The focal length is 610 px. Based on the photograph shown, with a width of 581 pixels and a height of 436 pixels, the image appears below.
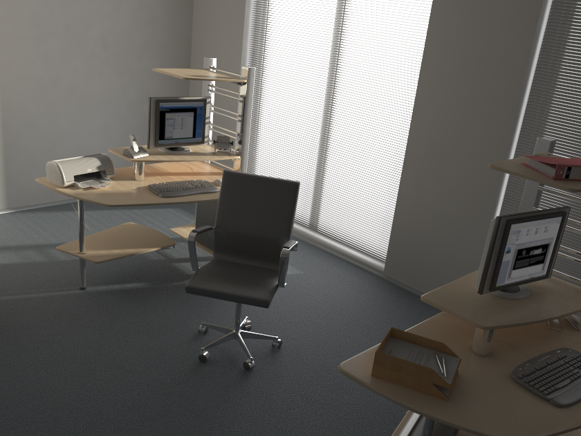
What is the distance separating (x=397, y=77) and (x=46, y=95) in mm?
3078

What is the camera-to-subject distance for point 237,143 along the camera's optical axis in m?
4.82

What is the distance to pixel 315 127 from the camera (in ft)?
18.4

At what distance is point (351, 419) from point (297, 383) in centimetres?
41

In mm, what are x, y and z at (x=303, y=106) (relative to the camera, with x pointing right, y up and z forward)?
(121, 1000, 5526)

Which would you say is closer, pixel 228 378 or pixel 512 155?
pixel 228 378

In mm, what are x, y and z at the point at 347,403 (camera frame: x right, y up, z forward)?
(322, -1049, 3433)

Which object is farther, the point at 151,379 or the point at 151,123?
the point at 151,123

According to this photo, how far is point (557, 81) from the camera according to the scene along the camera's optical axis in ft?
12.9

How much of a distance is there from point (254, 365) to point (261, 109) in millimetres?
3102

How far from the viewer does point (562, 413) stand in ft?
7.63

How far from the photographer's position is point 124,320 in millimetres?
4020

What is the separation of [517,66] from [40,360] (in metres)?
3.47

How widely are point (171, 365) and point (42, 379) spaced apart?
2.30 ft

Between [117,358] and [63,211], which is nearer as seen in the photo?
[117,358]

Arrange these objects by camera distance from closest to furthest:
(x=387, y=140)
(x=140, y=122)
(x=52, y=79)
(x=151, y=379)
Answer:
(x=151, y=379) < (x=387, y=140) < (x=52, y=79) < (x=140, y=122)

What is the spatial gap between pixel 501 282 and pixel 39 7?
4431mm

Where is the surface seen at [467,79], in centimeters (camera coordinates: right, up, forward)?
(123, 96, 429)

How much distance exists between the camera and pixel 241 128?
188 inches

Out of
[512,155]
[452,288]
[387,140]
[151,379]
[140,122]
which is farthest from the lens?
[140,122]

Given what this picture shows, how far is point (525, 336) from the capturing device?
9.42 ft

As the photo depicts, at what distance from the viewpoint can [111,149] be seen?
15.0 ft

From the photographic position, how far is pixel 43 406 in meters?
3.14
